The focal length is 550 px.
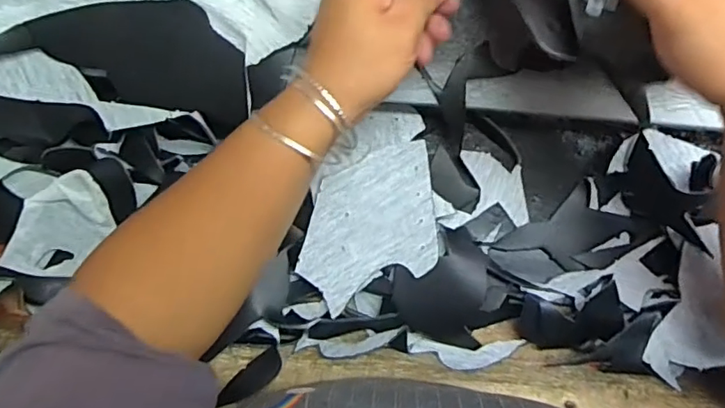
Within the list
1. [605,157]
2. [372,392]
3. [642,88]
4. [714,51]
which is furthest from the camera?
[605,157]

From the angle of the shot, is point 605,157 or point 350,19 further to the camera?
point 605,157

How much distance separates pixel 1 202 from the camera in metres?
0.462

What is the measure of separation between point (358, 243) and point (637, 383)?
0.233 metres

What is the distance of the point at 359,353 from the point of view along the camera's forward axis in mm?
412

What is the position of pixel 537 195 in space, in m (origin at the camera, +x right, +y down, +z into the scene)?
(0.138, -0.007, 0.432)

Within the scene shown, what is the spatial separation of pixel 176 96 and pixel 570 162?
1.053 feet

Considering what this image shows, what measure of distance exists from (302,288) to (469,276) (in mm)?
128

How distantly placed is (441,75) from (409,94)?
26 mm

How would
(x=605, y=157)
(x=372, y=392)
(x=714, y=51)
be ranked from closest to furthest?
(x=714, y=51), (x=372, y=392), (x=605, y=157)

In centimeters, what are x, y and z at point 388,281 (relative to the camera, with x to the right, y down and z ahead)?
(2.0, 5.9, 41.7)

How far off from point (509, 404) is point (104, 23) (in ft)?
1.225

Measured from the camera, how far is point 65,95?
1.360 ft

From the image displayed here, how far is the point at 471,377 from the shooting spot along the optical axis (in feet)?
1.338

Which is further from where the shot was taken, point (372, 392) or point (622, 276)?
point (622, 276)

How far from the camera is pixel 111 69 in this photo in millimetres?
416

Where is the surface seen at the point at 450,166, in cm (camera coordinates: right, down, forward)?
(7.0, -3.0, 43.5)

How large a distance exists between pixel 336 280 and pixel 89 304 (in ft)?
0.552

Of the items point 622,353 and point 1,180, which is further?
point 1,180

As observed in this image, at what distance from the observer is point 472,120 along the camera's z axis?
42.6 cm

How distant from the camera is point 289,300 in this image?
420mm

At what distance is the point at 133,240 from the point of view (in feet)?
1.060

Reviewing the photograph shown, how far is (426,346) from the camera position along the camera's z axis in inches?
16.98
